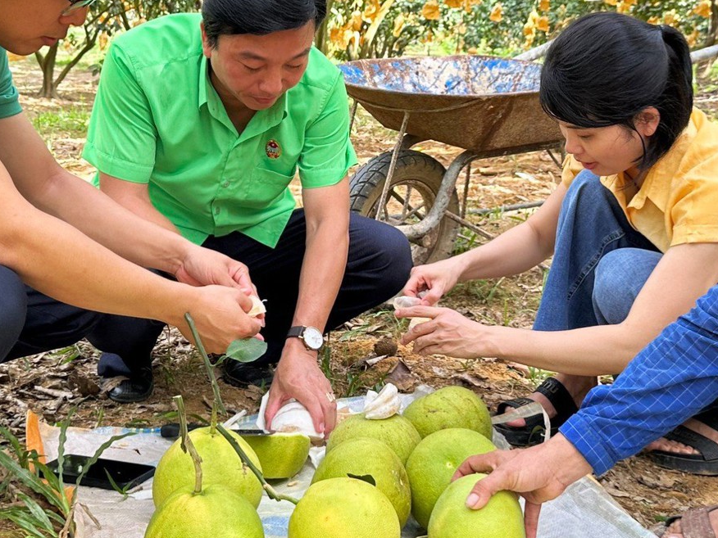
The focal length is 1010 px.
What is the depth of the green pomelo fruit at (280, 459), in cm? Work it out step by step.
Edge pixels: (244, 440), (311, 439)
Real span parallel to the image plane ≈ 15.7 cm
Span in pixels = √((311 - 244)² + (440 - 439)²) = 67 px
Depth = focal length · real span / span in pixels = 1010 · 15.7 / 67 = 236.7 cm
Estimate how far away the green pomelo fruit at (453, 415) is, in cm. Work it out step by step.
Edge pixels: (403, 412), (490, 416)
Real span parallel to the image plane ≈ 20.6 cm
Span in pixels = √((490 - 403)² + (416 - 412)²) = 87 px
Depth = focal length · real span / span in pixels = 1010 · 20.6 / 87 = 239.1 cm
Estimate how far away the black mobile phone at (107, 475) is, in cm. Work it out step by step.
Edge pixels: (47, 464), (149, 480)
Real span parallel to the image plane ≈ 25.0 cm
Span in pixels = √((149 - 47)² + (480 - 464)²) = 103 px
Depth = focal length · real span / span in pixels = 1010 · 25.0 / 103 = 245.1 cm
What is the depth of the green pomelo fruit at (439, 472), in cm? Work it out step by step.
Edge pixels: (488, 437), (416, 520)
Real span parallel to the image plane ≈ 23.5 cm
Span in pixels = √((488 - 416)² + (520 - 437)²) = 110 px
Depth = focal length · real span / span in pixels = 1010 · 23.5 / 110 = 215.8 cm
